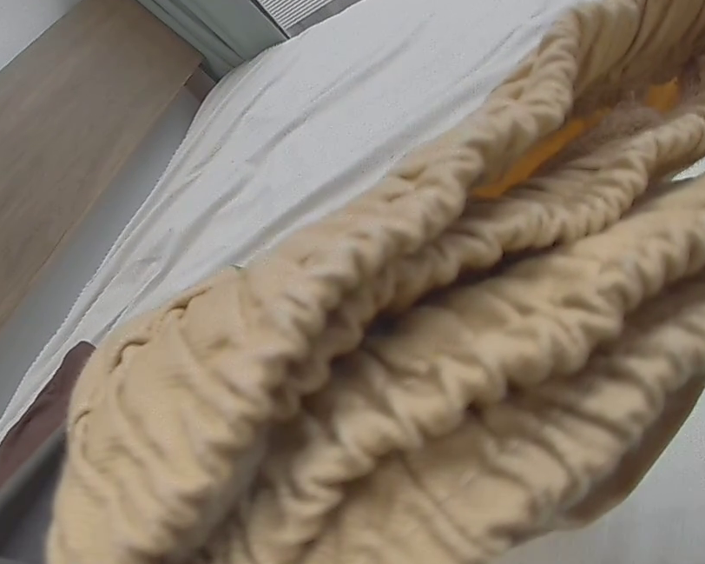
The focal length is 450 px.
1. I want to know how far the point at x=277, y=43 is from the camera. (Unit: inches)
About 45.0 in
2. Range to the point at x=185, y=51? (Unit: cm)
About 116.9 cm
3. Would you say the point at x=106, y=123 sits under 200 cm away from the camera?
Yes
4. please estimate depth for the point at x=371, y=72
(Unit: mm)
About 713 mm
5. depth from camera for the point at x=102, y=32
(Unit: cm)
About 95.4 cm
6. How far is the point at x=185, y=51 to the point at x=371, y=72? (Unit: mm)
About 773 mm
